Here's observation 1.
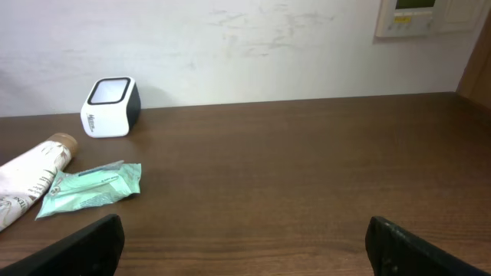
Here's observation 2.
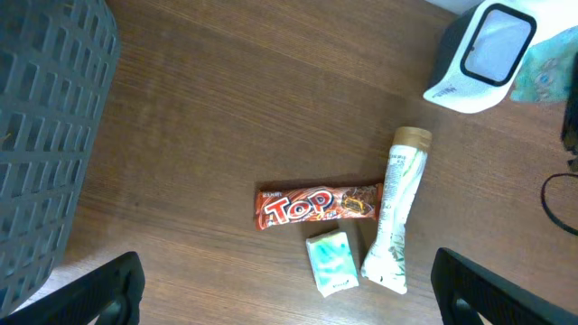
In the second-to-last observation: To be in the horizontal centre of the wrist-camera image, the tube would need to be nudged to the right.
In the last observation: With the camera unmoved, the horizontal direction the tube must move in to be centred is left.
